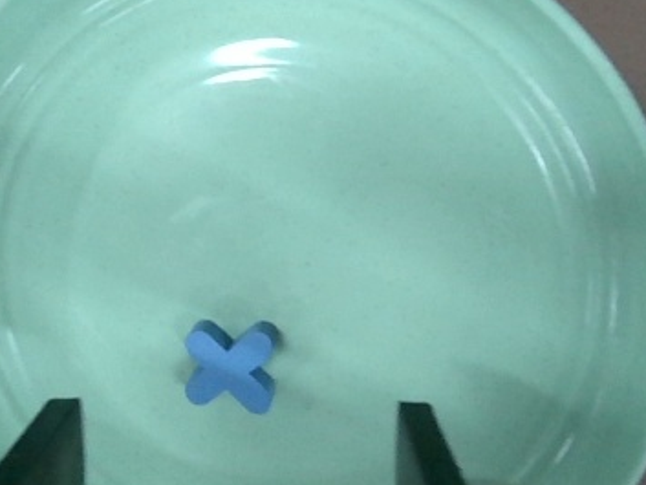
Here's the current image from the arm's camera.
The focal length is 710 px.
Left/right offset of the green plate @ <295, 110> with respect to the end effector?
Right by 1.4 cm.

What's the gripper-frame vertical offset between the gripper's line and the green plate @ <295, 110>?
Up by 8.0 cm.

If the end effector travels 5 cm straight along where it's pointed, does it stop short of the green plate @ <295, 110>? (yes/no)
No.

